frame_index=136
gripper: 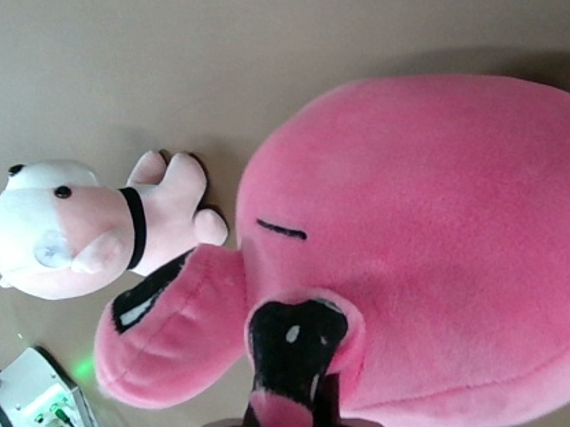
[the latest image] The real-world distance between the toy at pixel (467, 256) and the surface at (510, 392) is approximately 5 cm.
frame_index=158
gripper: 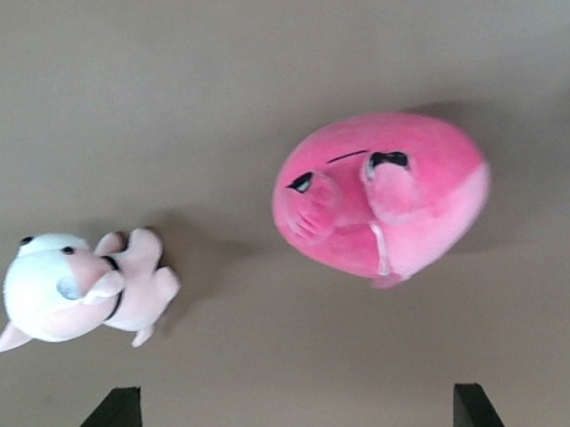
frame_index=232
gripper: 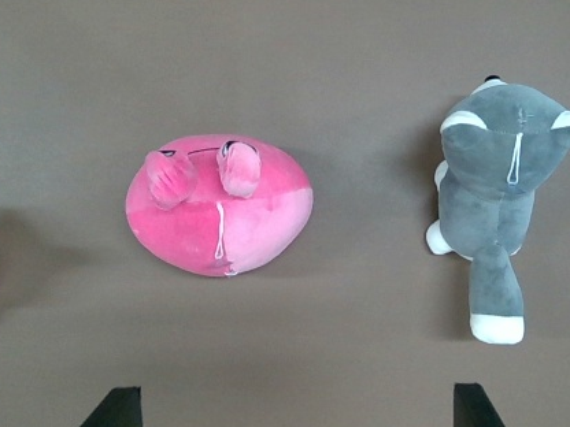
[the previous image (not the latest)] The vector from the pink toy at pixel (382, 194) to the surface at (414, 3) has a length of 23 cm.
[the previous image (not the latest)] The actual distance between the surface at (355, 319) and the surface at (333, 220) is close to 25 cm.
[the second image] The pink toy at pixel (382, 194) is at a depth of 35 cm.
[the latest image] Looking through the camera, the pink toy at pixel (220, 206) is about 49 cm away.
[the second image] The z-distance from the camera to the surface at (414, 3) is 48 cm.
